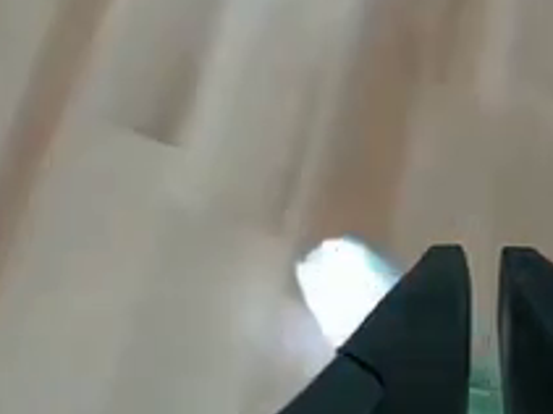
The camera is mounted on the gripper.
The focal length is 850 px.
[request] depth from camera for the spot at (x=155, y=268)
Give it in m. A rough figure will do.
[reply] 0.32 m
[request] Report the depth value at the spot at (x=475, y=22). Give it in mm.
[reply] 404 mm
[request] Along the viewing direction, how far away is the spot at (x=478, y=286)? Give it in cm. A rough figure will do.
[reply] 9 cm
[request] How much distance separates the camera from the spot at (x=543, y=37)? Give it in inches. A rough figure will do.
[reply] 16 in
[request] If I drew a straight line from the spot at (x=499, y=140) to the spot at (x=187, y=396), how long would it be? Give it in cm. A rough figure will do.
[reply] 18 cm
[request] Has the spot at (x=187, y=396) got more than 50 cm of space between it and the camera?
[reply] Nope
